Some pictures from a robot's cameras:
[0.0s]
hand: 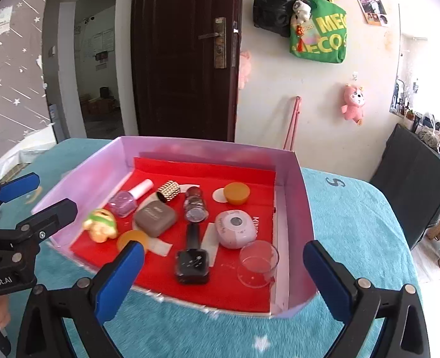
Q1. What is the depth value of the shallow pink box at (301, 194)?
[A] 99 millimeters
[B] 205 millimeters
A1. B

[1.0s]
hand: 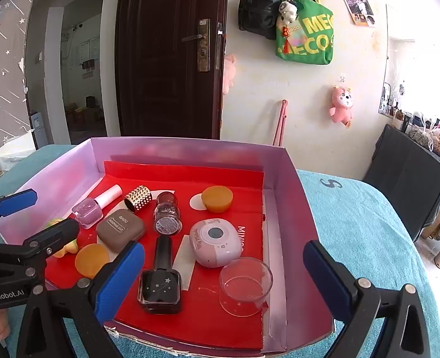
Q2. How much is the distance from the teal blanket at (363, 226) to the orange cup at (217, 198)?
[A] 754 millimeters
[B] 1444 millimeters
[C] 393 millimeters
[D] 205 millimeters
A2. D

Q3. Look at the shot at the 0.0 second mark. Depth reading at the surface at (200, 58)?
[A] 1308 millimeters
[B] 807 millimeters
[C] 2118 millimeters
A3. B

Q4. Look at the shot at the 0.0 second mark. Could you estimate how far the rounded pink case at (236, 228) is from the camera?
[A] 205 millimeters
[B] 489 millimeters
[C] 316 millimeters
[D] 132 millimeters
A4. A

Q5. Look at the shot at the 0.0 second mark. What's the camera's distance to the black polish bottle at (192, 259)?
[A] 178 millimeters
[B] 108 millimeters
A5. A

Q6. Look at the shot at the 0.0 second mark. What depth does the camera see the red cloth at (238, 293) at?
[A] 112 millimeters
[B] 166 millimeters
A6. B

